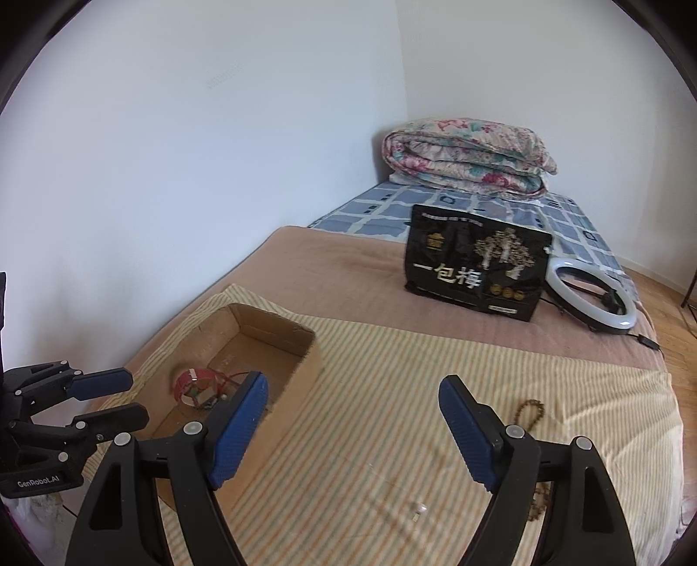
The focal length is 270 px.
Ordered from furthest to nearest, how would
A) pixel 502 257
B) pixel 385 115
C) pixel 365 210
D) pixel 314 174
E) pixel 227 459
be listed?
pixel 385 115
pixel 365 210
pixel 314 174
pixel 502 257
pixel 227 459

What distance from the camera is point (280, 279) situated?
52.5 centimetres

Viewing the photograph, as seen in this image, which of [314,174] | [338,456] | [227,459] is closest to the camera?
[227,459]

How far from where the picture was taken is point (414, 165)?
100.4cm

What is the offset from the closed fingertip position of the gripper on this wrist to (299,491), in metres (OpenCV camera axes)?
(-0.052, 0.156, 0.092)

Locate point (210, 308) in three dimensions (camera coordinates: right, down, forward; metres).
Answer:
(-0.268, 0.011, 0.466)

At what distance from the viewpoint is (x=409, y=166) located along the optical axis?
101.6 centimetres

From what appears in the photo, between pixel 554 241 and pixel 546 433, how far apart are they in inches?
25.79

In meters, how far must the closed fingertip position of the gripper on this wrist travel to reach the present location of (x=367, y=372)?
0.22

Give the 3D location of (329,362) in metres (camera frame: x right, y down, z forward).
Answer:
(-0.028, 0.080, 0.355)

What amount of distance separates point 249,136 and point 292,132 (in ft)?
0.52

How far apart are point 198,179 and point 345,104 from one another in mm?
643

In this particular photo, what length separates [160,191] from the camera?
1.240 ft

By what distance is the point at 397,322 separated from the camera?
40.6 centimetres

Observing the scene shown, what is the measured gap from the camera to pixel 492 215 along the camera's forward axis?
2.577 ft

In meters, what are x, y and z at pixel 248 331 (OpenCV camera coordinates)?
(-0.154, 0.044, 0.386)

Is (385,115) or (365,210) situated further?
(385,115)

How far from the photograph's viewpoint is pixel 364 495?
0.21m

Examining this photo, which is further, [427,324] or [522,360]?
[427,324]

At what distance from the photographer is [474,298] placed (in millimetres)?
401

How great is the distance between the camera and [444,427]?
263 millimetres

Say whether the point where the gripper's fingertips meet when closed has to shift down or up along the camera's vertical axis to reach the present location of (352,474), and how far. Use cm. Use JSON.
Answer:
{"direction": "down", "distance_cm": 13.8}

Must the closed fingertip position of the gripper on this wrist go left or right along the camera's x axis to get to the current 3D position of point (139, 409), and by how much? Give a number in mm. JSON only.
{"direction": "left", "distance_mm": 128}

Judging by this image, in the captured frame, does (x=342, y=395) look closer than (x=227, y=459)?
No

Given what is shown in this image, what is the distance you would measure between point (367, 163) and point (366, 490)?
44.37 inches

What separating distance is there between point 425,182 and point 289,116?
66.1cm

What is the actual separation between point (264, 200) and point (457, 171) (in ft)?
2.59
